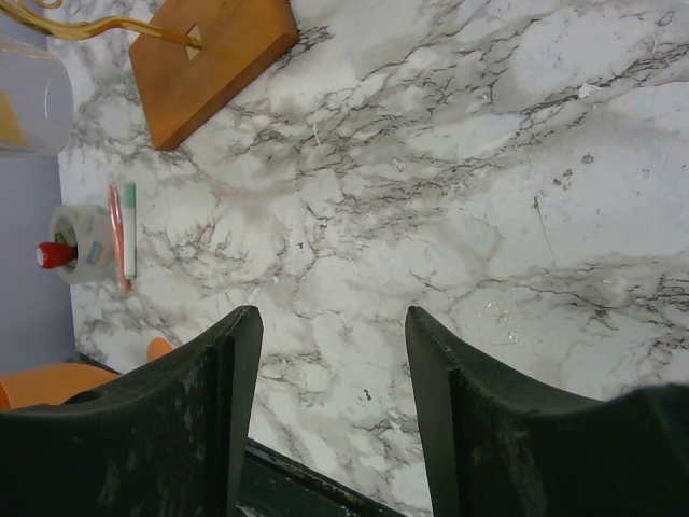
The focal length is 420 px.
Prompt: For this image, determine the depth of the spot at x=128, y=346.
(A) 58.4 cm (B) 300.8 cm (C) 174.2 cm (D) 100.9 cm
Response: (A) 58.4 cm

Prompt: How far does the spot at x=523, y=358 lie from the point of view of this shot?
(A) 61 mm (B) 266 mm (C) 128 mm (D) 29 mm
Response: (B) 266 mm

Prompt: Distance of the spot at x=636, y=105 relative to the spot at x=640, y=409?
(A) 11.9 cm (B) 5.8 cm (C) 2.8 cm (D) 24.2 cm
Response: (D) 24.2 cm

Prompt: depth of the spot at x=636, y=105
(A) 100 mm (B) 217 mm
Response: (B) 217 mm

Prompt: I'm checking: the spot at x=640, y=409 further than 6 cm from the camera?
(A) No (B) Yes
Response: (A) No

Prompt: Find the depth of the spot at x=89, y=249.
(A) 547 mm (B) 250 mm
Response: (A) 547 mm

